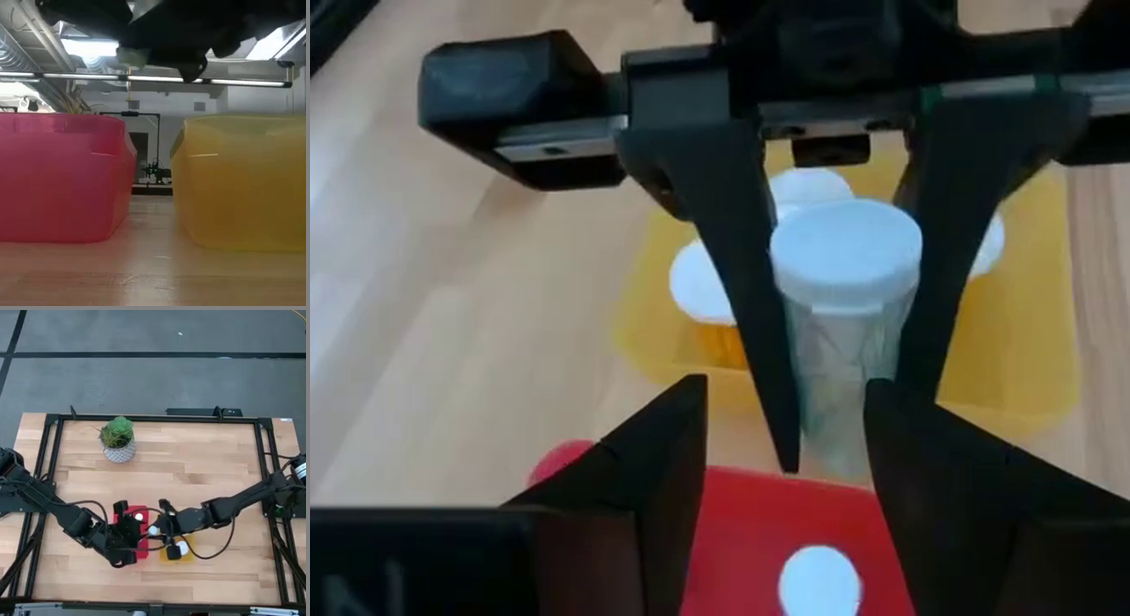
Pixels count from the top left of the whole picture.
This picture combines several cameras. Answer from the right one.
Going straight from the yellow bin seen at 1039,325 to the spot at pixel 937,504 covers 0.216 m.
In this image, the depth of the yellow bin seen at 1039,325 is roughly 0.252 m.
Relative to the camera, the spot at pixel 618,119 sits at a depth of 0.125 m.
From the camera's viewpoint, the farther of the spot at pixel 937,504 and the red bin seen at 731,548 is the red bin seen at 731,548.
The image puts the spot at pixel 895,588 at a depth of 0.177 m.
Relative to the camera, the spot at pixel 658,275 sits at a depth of 0.263 m.
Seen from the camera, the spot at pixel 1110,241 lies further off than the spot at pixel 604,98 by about 0.177 m.
